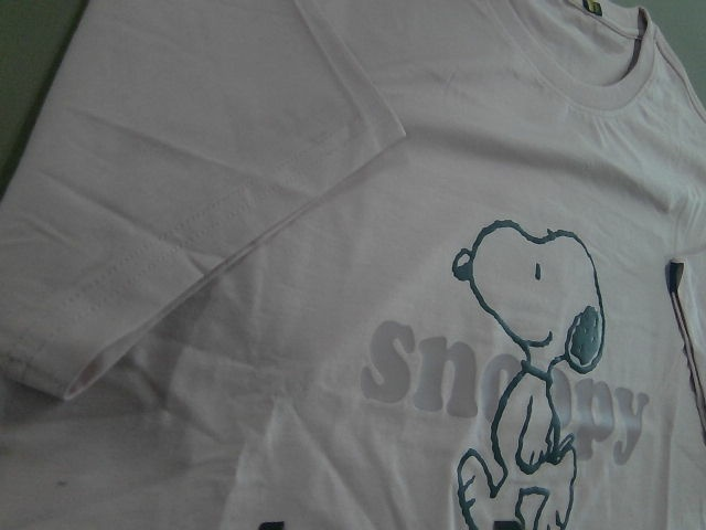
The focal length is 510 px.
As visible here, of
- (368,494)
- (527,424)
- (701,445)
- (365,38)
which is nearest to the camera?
(368,494)

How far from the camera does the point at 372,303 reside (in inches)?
8.85

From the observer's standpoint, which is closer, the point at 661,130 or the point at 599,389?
the point at 599,389

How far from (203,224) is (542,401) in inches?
7.78

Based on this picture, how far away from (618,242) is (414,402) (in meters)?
0.187

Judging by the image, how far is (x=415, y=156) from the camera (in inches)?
9.70

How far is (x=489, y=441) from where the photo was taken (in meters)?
0.251

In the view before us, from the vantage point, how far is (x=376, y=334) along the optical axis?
0.224m

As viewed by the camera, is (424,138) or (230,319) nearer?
(230,319)

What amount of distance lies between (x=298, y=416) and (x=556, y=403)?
0.154 m

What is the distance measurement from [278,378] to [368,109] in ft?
0.413

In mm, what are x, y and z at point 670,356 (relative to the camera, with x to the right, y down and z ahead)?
(212, 59, 342)

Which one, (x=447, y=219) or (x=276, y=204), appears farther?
(x=447, y=219)

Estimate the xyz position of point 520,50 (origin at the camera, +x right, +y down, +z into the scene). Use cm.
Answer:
(9.6, -12.6, 29.6)

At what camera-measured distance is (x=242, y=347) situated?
7.60 inches

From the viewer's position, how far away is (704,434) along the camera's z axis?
0.354 meters

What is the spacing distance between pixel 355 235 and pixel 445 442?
0.104 metres

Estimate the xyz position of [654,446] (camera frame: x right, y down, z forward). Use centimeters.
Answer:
(19.0, 11.2, 32.2)

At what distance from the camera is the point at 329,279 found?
0.215m

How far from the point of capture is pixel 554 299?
28.8 centimetres

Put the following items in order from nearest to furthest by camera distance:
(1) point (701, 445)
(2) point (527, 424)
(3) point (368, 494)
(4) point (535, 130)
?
1. (3) point (368, 494)
2. (2) point (527, 424)
3. (4) point (535, 130)
4. (1) point (701, 445)

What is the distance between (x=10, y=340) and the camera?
15.5 centimetres
